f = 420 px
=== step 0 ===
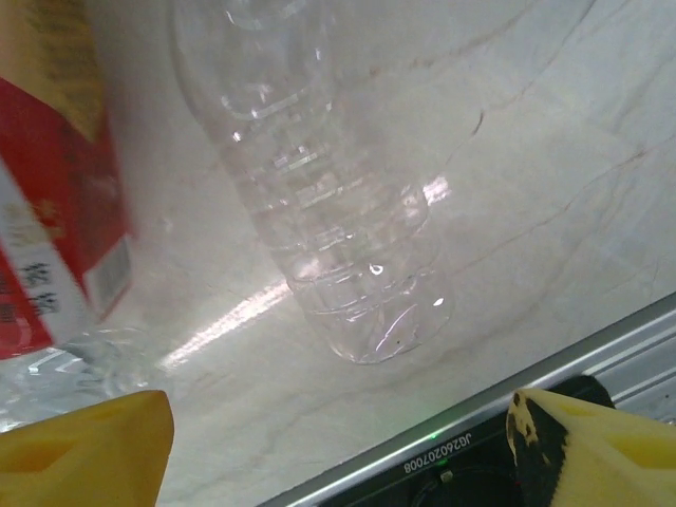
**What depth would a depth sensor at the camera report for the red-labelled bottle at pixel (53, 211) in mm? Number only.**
111

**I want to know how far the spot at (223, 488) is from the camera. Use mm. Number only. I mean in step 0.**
247

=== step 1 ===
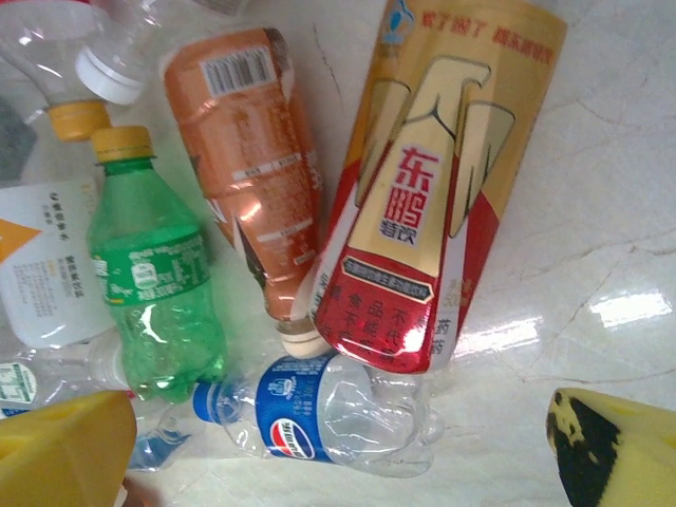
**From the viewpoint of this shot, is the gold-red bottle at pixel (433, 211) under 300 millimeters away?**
Yes.

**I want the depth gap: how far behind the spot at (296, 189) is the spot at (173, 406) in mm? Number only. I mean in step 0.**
46

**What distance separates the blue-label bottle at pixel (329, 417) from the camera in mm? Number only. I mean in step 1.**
198

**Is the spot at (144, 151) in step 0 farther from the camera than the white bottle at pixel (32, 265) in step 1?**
No.

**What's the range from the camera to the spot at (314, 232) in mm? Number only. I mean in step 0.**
179

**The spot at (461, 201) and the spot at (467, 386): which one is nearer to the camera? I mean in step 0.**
spot at (461, 201)

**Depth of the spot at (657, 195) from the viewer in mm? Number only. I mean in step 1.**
174

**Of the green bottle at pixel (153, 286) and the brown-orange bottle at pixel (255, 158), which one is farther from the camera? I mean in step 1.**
green bottle

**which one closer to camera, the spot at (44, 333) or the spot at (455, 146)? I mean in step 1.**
spot at (455, 146)

